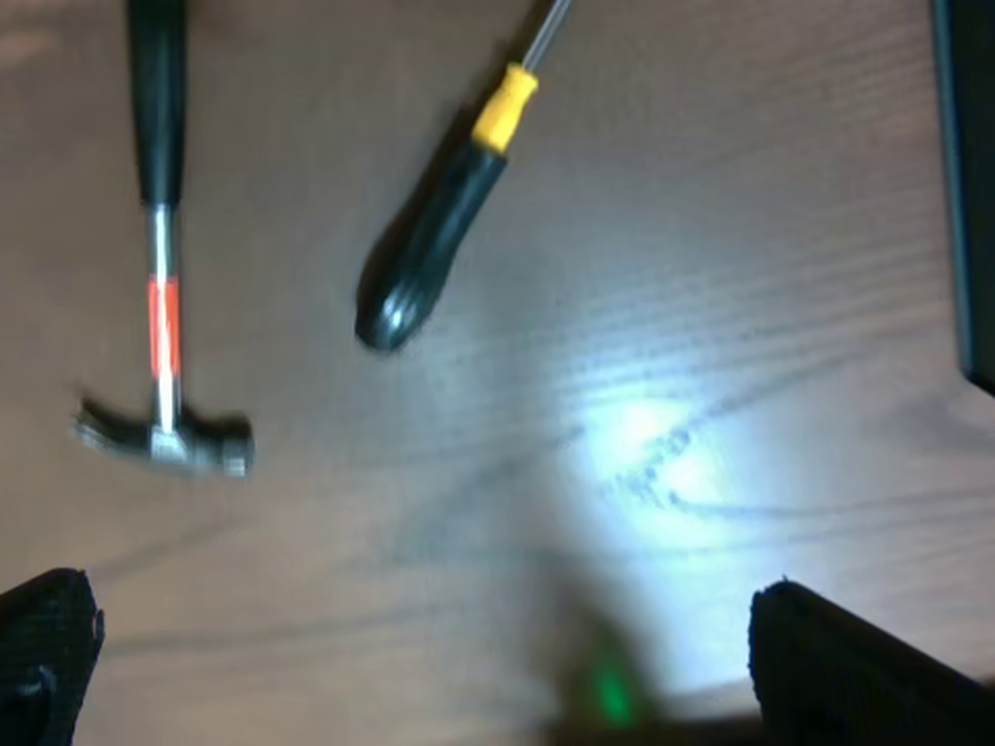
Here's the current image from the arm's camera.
If the hammer seen at (200, 446) were exchanged with the screwdriver seen at (403, 289), would the hammer seen at (200, 446) have to travel rightward in the camera's view?
Options: yes | no
yes
Approaching the hammer seen at (200, 446) to sweep it apart from the screwdriver seen at (403, 289): come at it from the right or left, in camera terms?
Options: left | right
right
Compared with the hammer seen at (200, 446), does the screwdriver seen at (403, 289) have more room between it and the photo's top edge?
Options: yes | no
no
